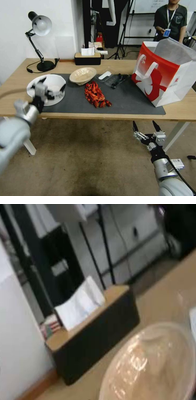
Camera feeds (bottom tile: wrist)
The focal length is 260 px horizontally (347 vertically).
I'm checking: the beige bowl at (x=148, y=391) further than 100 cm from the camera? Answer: no
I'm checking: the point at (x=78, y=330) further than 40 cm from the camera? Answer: yes
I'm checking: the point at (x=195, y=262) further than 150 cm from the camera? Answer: no
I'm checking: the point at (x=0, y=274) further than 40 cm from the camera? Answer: yes
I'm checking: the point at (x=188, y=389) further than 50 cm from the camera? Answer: no
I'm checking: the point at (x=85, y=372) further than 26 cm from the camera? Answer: yes
